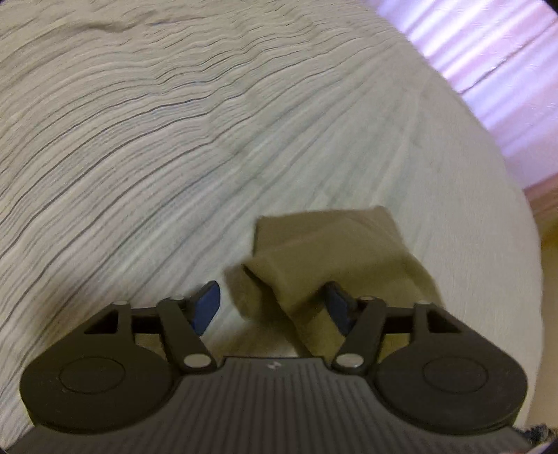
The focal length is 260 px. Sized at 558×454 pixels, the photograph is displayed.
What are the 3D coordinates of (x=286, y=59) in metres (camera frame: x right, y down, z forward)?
(0.010, -0.223, 0.304)

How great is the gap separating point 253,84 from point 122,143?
16.2cm

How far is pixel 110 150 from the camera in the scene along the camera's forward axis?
0.142m

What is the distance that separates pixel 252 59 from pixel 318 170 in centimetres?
16.3

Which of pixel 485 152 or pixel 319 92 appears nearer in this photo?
pixel 319 92

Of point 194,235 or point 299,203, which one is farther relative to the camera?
point 299,203

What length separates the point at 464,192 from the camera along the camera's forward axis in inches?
17.79

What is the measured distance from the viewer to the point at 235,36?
267mm

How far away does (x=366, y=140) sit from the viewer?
32.0 cm

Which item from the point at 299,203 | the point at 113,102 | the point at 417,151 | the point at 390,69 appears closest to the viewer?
the point at 113,102

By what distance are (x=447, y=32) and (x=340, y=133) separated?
4.677 ft

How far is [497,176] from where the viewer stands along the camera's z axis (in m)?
0.666

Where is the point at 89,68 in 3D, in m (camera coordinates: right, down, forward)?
(-0.166, -0.135, 0.149)

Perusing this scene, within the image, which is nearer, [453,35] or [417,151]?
[417,151]

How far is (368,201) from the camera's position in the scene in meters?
0.276

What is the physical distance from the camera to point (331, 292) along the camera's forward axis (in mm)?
128

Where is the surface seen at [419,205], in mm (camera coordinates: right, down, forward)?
(204, -24, 335)

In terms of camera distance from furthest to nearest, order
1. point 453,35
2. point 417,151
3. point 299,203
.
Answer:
point 453,35 → point 417,151 → point 299,203

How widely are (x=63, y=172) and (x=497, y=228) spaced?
833 millimetres

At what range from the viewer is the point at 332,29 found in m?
0.420

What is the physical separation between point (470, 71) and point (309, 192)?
1.563 meters

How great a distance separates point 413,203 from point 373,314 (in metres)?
0.295

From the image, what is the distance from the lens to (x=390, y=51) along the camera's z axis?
557mm
